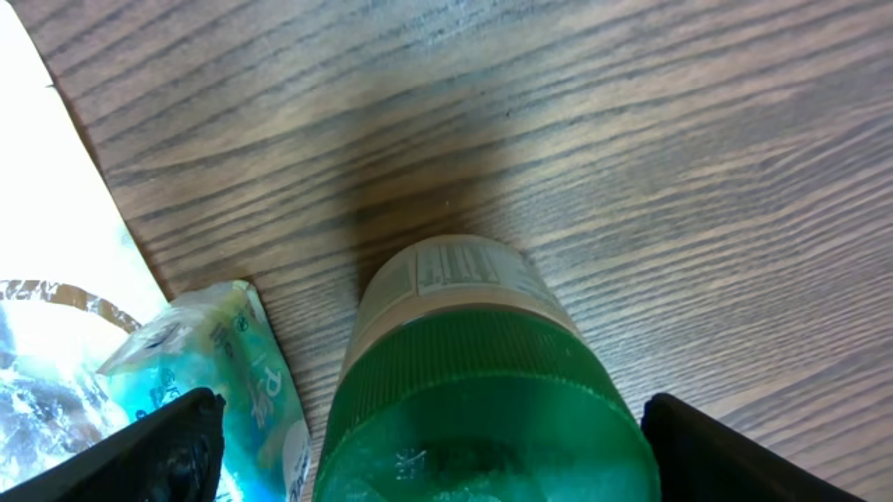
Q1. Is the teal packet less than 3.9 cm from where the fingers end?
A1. No

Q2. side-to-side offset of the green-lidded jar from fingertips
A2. Right by 0.6 cm

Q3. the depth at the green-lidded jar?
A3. 6.9 cm

